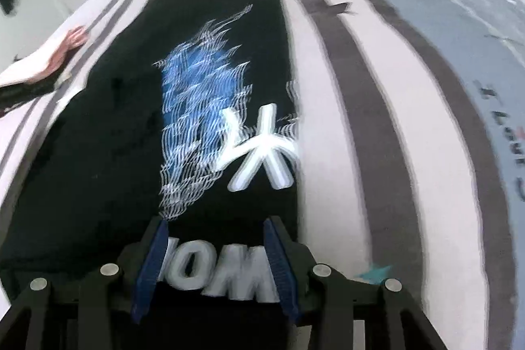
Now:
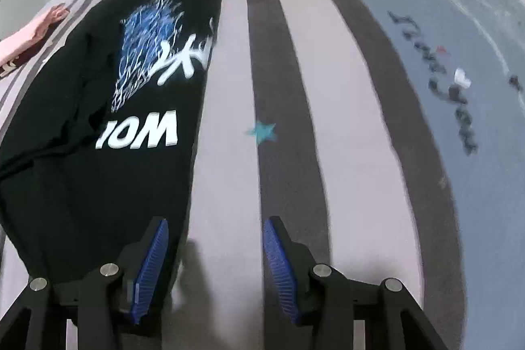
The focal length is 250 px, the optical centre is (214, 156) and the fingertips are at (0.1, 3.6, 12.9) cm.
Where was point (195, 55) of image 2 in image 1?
[284, 149]
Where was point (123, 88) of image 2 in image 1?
[176, 183]
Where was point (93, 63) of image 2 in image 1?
[127, 123]
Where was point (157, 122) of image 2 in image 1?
[240, 260]
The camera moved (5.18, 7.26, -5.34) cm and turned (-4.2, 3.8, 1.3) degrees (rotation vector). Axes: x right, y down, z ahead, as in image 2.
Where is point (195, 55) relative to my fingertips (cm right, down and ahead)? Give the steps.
Match in image 1: (284, 149)
Lens distortion: too large to triangulate
Estimated depth ≈ 21.3 cm
Right of the camera ≈ -1.8 cm
Down from the camera ≈ -9.2 cm
From the fingertips = (right, down, depth) - fingertips = (-1.8, -9.2, 21.3) - (0.1, 3.6, 12.9) = (-1.9, -12.8, 8.4) cm
If I closed now, would that point be between the fingertips? no
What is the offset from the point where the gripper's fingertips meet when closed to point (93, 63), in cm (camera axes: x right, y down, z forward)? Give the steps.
Match in image 1: (127, 123)
Lens distortion: too large to triangulate
Estimated depth ≈ 26.1 cm
Right of the camera ≈ -14.7 cm
Down from the camera ≈ -11.3 cm
From the fingertips = (right, down, depth) - fingertips = (-14.7, -11.3, 26.1) - (0.1, 3.6, 12.9) = (-14.8, -14.9, 13.2) cm
If I closed now, would that point be between the fingertips? no
